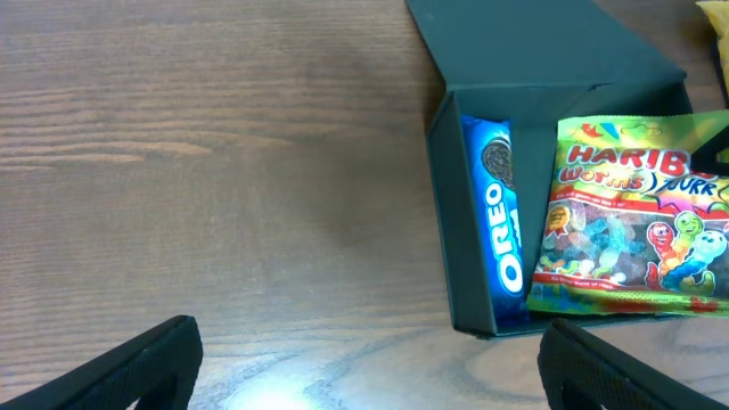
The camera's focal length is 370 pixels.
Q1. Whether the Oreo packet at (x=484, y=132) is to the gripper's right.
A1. yes

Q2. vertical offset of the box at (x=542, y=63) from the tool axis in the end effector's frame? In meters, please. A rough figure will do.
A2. Move 0.04 m up.

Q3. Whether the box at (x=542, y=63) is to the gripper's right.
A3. yes

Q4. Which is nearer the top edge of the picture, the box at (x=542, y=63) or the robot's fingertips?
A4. The box at (x=542, y=63) is closer to the top edge than the robot's fingertips.

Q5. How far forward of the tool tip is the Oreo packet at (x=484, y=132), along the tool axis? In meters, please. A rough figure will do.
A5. Around 0.24 m to go.

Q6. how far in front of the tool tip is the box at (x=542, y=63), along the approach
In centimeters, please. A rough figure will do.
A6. 26 cm along the approach axis.

